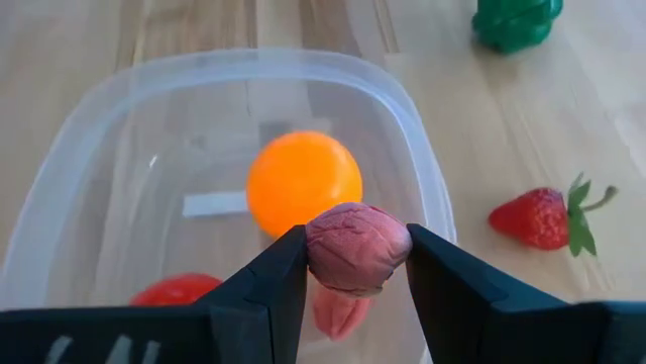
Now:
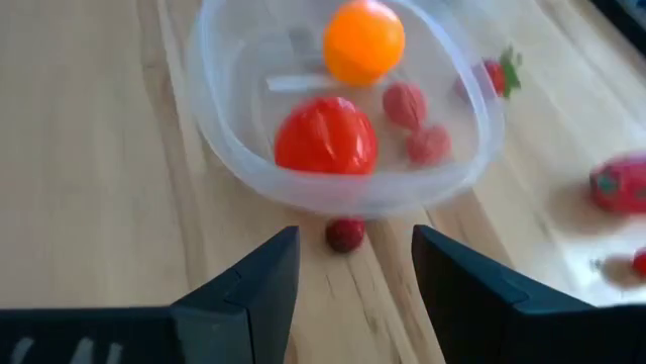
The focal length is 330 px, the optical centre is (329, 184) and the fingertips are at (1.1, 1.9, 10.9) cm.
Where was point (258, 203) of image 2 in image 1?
out of view
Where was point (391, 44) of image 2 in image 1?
[331, 200]
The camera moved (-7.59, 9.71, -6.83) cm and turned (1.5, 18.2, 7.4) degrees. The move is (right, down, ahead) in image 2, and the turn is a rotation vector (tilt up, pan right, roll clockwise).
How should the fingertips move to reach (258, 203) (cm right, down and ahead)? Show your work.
In image 1: out of view, so can't triangulate
Depth ≈ 18.8 cm
Right of the camera = (x - centre x) · depth / focal length = (258 - 329) · 18.8 / 330 = -4.0 cm
Down from the camera = (y - centre y) · depth / focal length = (203 - 184) · 18.8 / 330 = 1.1 cm
Offset = (right, down, depth) - fingertips = (-4.0, 1.1, 18.8) - (1.1, 1.9, 10.9) = (-5.1, -0.8, 7.9) cm
Between the fingers? no
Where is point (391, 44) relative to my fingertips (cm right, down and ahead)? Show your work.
In image 1: (331, 200)
Lens distortion: small
Without the rotation = (331, 200) rotated by (-1.5, -18.2, -7.4) degrees = (226, 216)
Shift in y = 216 - 44 = 172 px
Pixels from centre = 216 - 184 = 32 px
Depth = (focal length · move down - pixels from centre · move ahead) / shift = (330 · 9.71 - 32 · (-6.83)) / 172 = (3204.3 - (-218.56)) / 172 = 3422.86 / 172 = 19.9 cm
Right of the camera = (x - centre x) · depth / focal length = (391 - 329) · 19.9 / 330 = 3.7 cm
Down from the camera = (y - centre y) · depth / focal length = (44 - 184) · 19.9 / 330 = -8.4 cm
Offset = (right, down, depth) - fingertips = (3.7, -8.4, 19.9) - (1.1, 1.9, 10.9) = (2.6, -10.3, 9.0) cm
Between the fingers? no
